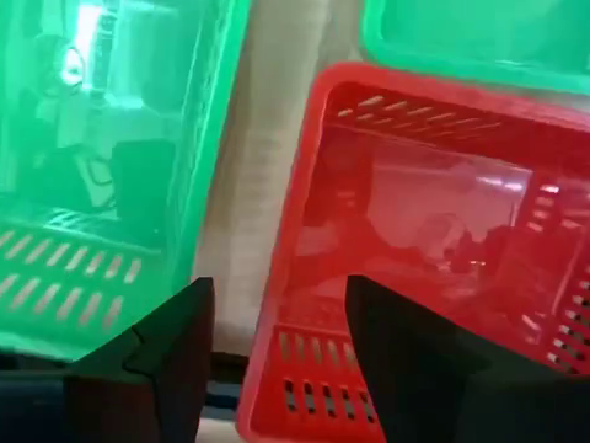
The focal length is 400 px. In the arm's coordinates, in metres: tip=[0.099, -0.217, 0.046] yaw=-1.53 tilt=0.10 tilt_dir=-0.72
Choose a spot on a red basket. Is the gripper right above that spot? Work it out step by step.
Red basket: pixel (448, 234)
Spot straight below the gripper: (259, 234)
Offset right in the image ≈ 0.079 m
Offset up in the image ≈ 0.000 m
Image right, in the arm's axes = (cos(yaw), sin(yaw)) = (cos(-1.53), sin(-1.53)) = (0.041, -0.999)
Image up, in the arm's axes = (-sin(yaw), cos(yaw)) = (0.999, 0.041)
Move = offset right · image right + offset up · image up = 0.079 · (0.041, -0.999) + 0.000 · (0.999, 0.041) = (0.003, -0.079) m
Target = tip + move = (0.099, -0.217) + (0.003, -0.079) = (0.102, -0.296) m
Length of the move = √(0.003² + (-0.079)²) = 0.079 m
Lined up (within 0.02 m)? 0.079 ≥ 0.02, so no
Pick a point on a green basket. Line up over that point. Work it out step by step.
Green basket: pixel (32, 160)
Spot straight below the gripper: (259, 234)
Offset right in the image ≈ -0.088 m
Offset up in the image ≈ 0.032 m
Image right, in the arm's axes = (cos(yaw), sin(yaw)) = (cos(-1.53), sin(-1.53)) = (0.041, -0.999)
Image up, in the arm's axes = (-sin(yaw), cos(yaw)) = (0.999, 0.041)
Move = offset right · image right + offset up · image up = -0.088 · (0.041, -0.999) + 0.032 · (0.999, 0.041) = (0.028, 0.089) m
Target = tip + move = (0.099, -0.217) + (0.028, 0.089) = (0.127, -0.128) m
Length of the move = √(0.028² + 0.089²) = 0.093 m
Lined up before the move (within 0.02 m)? 0.093 ≥ 0.02, so no
